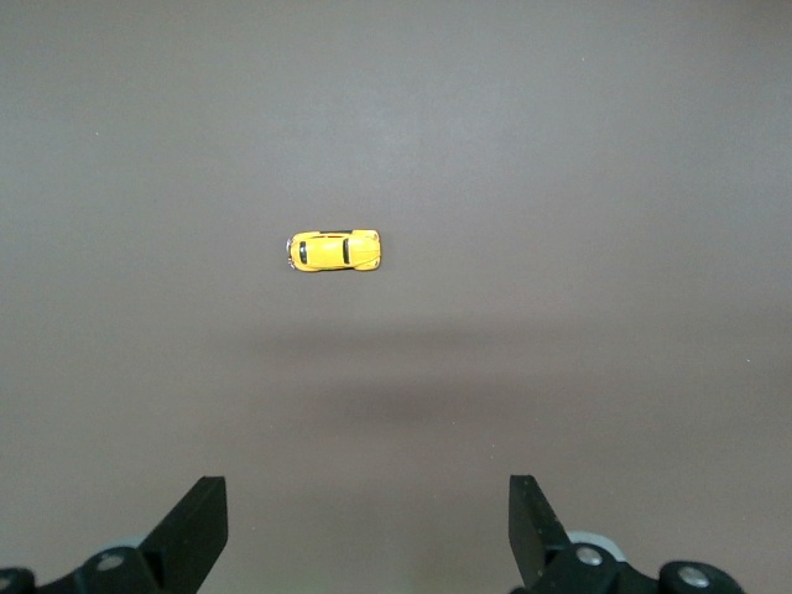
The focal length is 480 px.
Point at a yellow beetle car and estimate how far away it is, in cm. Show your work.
Position in the image: (314, 250)
Endpoints: (287, 252), (380, 249)
Size in pixels = √((380 - 287)² + (252 - 249)²) = 93 px
Real size ≈ 10.9 cm
Distance from the camera = focal length × real size / size in pixels = 480 × 10.9 / 93 = 56.3 cm
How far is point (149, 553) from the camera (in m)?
0.11
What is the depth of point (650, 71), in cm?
54.4
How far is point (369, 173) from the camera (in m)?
0.57
